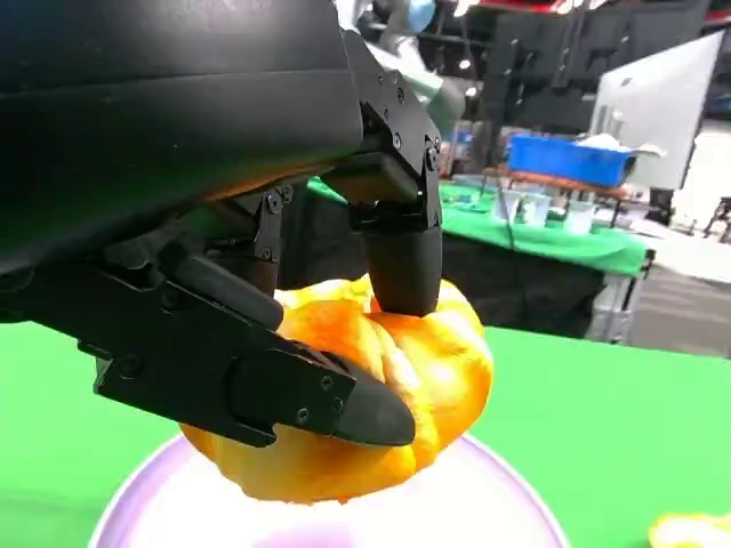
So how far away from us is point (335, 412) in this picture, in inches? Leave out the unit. 4.0
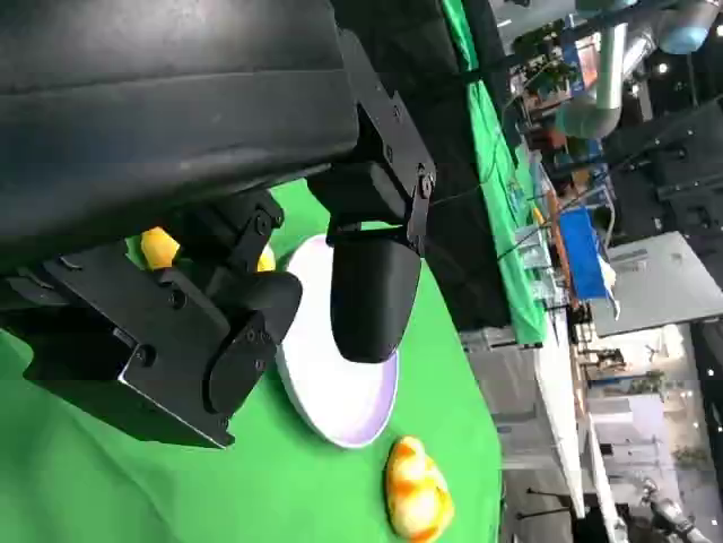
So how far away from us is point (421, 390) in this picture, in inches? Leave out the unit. 23.2
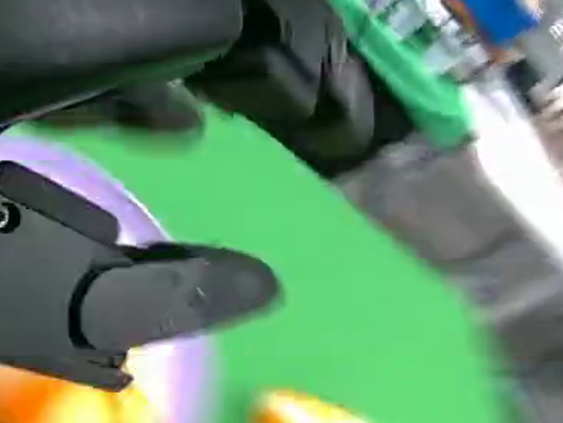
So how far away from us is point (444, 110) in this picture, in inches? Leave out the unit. 41.4
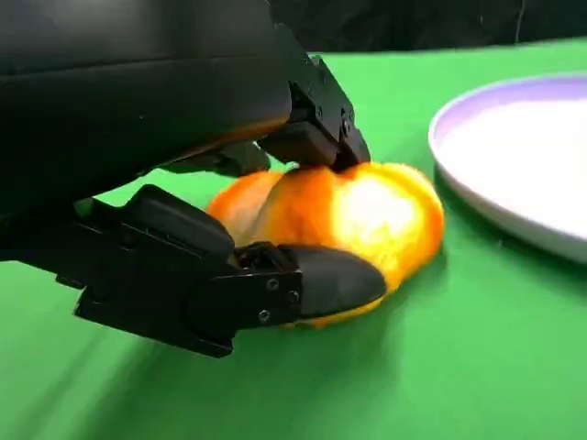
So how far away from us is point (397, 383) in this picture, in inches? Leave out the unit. 4.5
